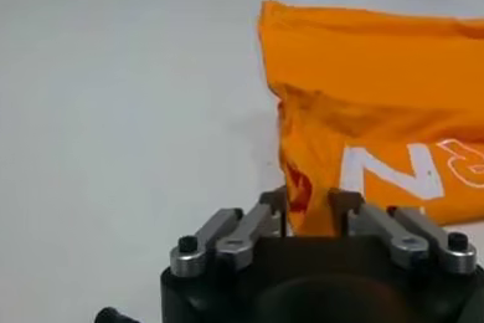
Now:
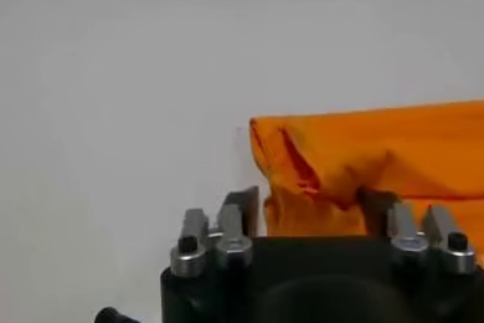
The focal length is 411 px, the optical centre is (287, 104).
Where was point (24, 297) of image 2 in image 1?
out of view
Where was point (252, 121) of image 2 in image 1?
[283, 155]
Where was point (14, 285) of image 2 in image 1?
out of view
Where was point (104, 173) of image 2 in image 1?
[122, 216]
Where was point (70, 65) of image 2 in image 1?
[83, 98]
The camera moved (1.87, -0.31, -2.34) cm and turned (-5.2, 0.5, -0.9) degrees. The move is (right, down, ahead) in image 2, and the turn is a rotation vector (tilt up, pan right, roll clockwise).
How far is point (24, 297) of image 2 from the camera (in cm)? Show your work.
Same point in image 1: out of view, so can't triangulate
Depth by eye ≈ 17.9 cm
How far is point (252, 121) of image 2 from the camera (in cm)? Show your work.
Same point in image 1: (283, 155)
Lens distortion: small
Without the rotation = (283, 155) rotated by (5.2, -0.5, 0.9) degrees = (279, 117)
Shift in x = 279 − 252 = 27 px
Pixels from centre = 279 − 287 = -8 px
Depth = (focal length × move right − pixels from centre × move ahead) ÷ shift = (411 × 1.87 − (-8) × (-2.34)) ÷ 27 = (768.57 − 18.72) ÷ 27 = 749.85 ÷ 27 = 27.8 cm
